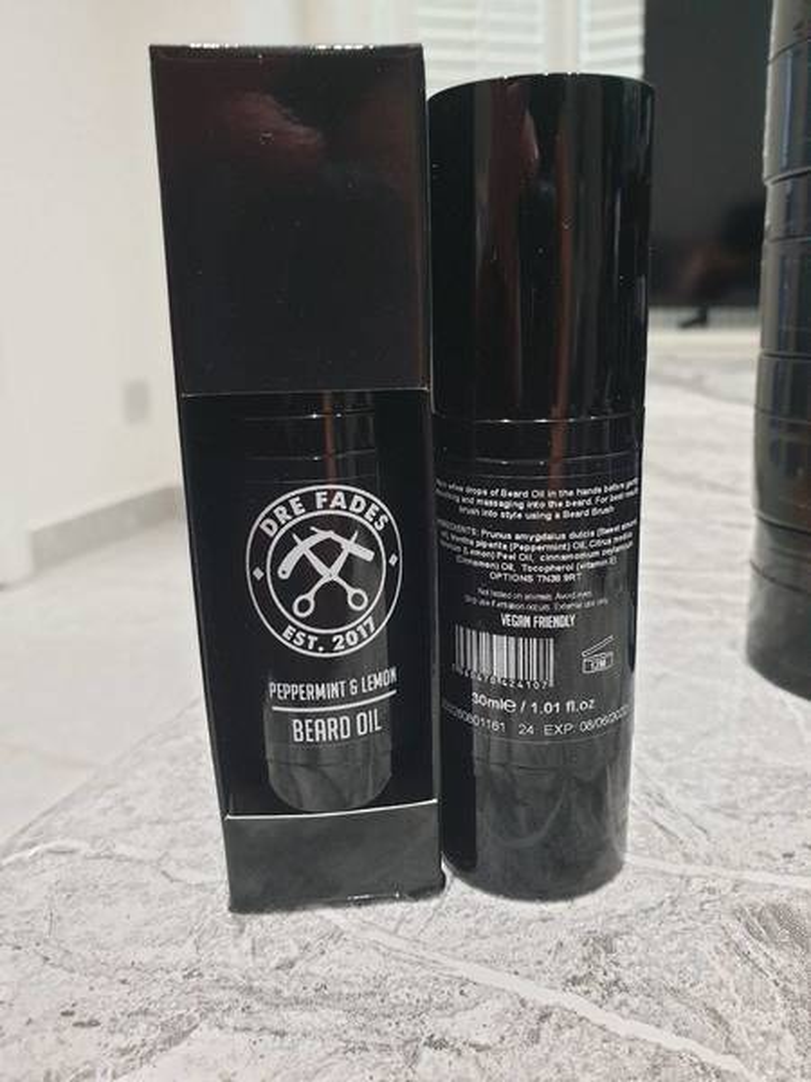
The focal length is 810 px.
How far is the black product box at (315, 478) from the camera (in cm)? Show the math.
Edges: (287, 44), (315, 907)
True size: about 14.9 cm
Size in the image = sqrt((315 - 287)^2 + (907 - 44)^2) = 863 px
Distance from the camera = focal length * true size / size in the image = 810 * 14.9 / 863 = 14.0 cm
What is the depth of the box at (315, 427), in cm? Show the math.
Edges: (289, 47), (305, 906)
True size: about 14.8 cm
Size in the image = sqrt((305 - 289)^2 + (906 - 47)^2) = 859 px
Distance from the camera = focal length * true size / size in the image = 810 * 14.8 / 859 = 14.0 cm
